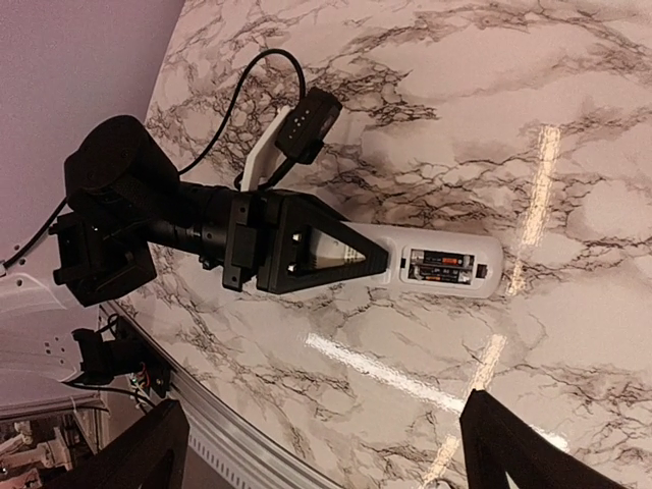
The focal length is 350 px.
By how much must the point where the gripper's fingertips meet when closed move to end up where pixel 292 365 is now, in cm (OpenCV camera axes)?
(-2.9, 8.1, 26.7)

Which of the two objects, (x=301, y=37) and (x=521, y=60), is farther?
(x=301, y=37)

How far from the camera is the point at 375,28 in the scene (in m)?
0.321

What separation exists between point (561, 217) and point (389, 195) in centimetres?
15.1

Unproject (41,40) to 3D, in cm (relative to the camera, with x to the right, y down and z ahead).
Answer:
(-50.7, -36.9, 42.8)

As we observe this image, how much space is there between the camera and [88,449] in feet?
3.019

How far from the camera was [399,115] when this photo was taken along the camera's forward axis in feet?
1.000

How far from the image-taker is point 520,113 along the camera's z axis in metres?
0.242

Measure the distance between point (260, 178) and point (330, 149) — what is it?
0.418 feet

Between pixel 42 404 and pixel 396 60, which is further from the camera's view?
pixel 42 404

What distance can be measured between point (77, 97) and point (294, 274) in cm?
60.6

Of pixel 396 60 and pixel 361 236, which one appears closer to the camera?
pixel 361 236

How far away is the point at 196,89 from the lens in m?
0.496

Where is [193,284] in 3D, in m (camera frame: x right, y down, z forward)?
(-0.174, 0.060, 0.467)

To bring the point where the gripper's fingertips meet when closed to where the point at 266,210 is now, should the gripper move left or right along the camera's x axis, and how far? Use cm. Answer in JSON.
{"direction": "left", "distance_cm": 3.6}

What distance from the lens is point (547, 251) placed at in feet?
0.753

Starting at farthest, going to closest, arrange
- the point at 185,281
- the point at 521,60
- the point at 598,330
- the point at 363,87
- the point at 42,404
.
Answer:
the point at 42,404, the point at 185,281, the point at 363,87, the point at 521,60, the point at 598,330

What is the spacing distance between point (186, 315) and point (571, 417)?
475 mm

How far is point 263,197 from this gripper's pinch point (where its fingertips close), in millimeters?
159

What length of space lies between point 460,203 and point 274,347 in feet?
0.810

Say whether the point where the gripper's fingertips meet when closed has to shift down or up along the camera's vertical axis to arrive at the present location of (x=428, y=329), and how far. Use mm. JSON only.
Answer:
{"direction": "down", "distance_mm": 23}

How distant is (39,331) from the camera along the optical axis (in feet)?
1.869

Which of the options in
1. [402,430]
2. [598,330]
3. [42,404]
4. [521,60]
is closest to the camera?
[598,330]

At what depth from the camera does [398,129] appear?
1.003ft

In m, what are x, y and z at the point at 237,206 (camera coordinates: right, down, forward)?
(-0.050, -0.022, 0.214)

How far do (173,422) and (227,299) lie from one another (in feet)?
1.141

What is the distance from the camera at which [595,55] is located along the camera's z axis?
200 millimetres
